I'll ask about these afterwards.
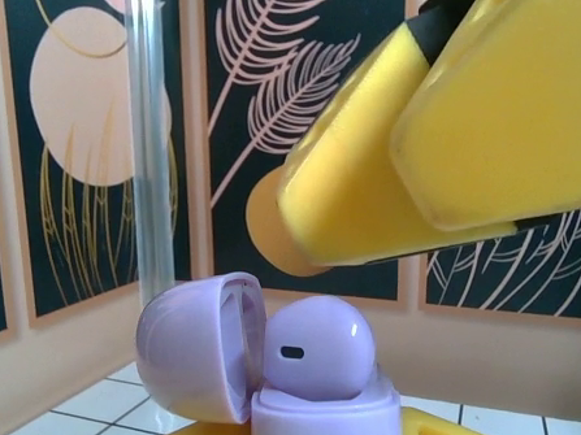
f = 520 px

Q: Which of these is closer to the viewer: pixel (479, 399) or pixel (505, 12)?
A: Pixel (505, 12).
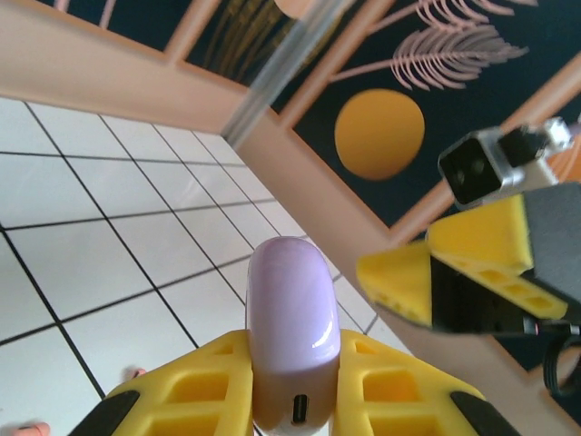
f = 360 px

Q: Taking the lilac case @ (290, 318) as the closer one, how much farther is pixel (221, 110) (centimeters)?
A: 70.8 cm.
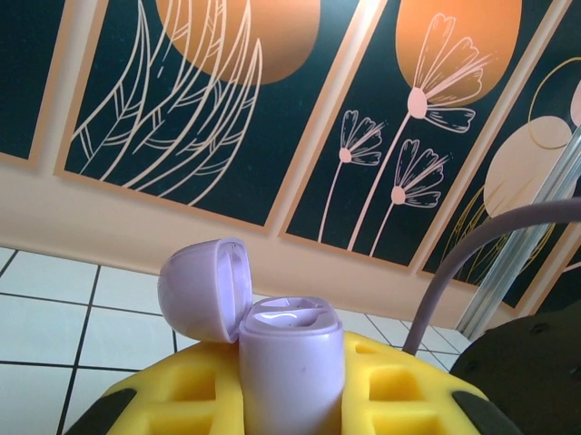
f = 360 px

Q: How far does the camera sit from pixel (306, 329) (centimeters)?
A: 6.3 cm.
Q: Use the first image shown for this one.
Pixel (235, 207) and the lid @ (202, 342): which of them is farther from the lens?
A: Pixel (235, 207).
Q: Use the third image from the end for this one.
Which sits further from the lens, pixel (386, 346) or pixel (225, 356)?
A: Pixel (386, 346).
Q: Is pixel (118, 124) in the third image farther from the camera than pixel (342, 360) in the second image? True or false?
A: True.
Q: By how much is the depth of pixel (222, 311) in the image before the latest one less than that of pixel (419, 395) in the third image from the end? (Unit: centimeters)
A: 32.9 cm.
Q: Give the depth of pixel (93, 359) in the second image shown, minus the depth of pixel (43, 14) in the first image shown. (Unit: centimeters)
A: -40.5 cm.
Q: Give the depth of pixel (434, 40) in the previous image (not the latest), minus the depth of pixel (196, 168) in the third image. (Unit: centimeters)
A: 10.6 cm.
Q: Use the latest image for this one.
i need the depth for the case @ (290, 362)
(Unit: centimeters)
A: 6.1 cm.
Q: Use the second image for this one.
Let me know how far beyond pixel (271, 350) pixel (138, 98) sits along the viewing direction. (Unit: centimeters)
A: 52.9 cm.
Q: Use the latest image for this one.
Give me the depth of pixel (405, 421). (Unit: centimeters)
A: 5.7 cm.
